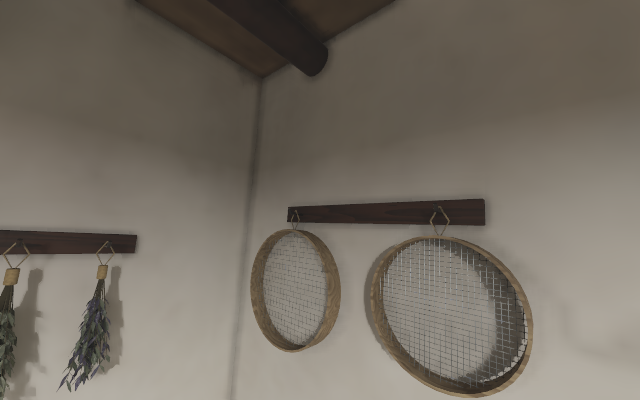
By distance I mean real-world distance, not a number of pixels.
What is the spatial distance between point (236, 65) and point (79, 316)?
119.0 cm

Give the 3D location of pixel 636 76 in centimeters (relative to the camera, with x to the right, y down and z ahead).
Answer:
(61.3, -23.9, 48.7)

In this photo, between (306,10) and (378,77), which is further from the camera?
(306,10)

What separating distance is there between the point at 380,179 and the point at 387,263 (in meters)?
0.269

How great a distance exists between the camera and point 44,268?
741mm

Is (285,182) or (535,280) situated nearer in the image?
(535,280)

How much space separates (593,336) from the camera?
47.5 centimetres

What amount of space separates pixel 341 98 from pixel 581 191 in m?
0.749

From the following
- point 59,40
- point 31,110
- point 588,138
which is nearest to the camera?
point 588,138

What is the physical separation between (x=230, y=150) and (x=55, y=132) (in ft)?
1.914

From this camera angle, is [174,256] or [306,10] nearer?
[306,10]

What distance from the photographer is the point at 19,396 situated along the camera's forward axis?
695 mm

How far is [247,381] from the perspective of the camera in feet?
3.589

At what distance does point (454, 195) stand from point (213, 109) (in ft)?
3.474

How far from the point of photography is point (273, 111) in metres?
1.266

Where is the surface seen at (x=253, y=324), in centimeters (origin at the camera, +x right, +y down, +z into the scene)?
(-29.7, 55.6, 112.4)

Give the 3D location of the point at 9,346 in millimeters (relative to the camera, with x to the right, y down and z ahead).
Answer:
(-776, 366, 630)

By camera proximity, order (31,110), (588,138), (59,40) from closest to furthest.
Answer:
(588,138) < (31,110) < (59,40)

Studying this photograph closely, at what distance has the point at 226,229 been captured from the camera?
3.870ft

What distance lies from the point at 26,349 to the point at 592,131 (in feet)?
4.939

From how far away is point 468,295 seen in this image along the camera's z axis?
1.859ft

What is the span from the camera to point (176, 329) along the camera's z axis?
1.000 metres

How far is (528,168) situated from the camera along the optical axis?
22.61 inches
